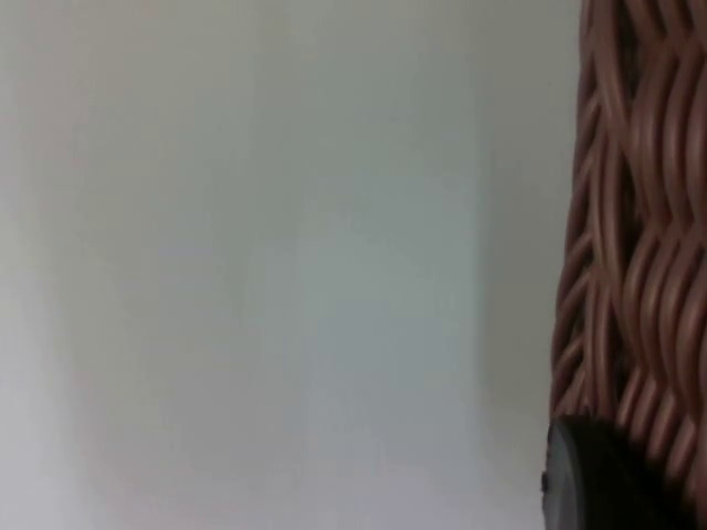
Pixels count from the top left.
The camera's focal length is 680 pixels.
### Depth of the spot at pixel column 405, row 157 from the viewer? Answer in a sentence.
The spot at pixel column 405, row 157 has a depth from the camera of 25.0 cm.

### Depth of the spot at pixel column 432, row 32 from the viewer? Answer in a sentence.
The spot at pixel column 432, row 32 has a depth from the camera of 24.3 cm.

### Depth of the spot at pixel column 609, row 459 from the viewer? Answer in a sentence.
The spot at pixel column 609, row 459 has a depth from the camera of 12.2 cm.

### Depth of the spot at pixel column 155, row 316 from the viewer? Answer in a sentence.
The spot at pixel column 155, row 316 has a depth from the camera of 22.9 cm.

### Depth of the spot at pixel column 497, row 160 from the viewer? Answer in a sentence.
The spot at pixel column 497, row 160 has a depth from the camera of 26.3 cm.

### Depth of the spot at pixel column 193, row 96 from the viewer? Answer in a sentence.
The spot at pixel column 193, row 96 has a depth from the camera of 21.9 cm.

